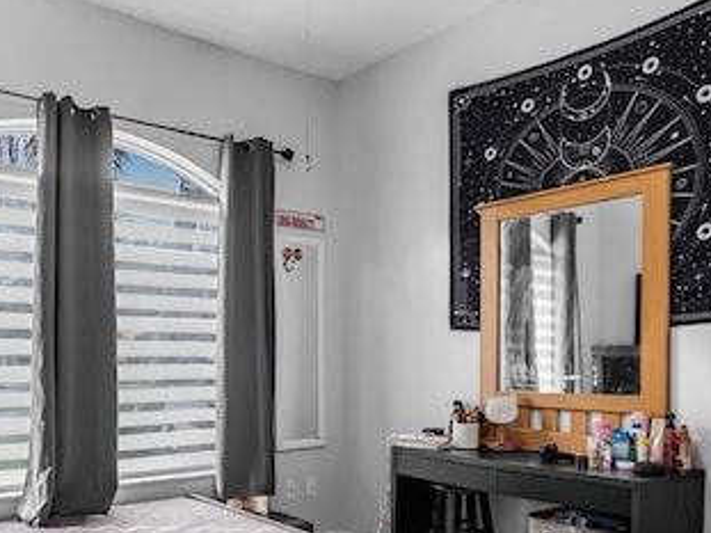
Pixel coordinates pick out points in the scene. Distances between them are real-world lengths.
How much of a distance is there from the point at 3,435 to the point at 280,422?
62.3 inches

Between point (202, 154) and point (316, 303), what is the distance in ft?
3.66

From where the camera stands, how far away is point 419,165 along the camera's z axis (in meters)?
3.97

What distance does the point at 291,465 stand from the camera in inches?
157

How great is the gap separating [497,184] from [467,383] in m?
0.98

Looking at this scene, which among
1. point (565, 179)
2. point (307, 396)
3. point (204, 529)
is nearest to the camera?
point (204, 529)

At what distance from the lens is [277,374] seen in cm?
402

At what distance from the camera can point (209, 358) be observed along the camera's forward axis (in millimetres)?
3680

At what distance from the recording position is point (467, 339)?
365cm

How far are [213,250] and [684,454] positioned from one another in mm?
2338

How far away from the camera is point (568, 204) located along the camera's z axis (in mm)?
3332

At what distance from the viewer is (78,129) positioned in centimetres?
317

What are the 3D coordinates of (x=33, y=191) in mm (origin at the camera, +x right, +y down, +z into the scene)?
(-1484, -349, 3125)

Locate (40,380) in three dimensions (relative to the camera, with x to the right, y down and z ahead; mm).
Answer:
(-1372, 493, 2877)

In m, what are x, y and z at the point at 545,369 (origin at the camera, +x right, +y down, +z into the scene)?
(0.84, 0.48, 3.33)

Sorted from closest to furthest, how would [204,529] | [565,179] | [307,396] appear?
[204,529] < [565,179] < [307,396]

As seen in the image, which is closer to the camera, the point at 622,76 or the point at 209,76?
the point at 622,76

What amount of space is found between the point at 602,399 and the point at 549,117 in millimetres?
1270

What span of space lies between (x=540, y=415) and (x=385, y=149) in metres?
1.71

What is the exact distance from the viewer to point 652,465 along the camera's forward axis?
2.72 m

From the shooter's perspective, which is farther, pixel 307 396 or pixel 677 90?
pixel 307 396

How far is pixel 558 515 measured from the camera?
2944 mm
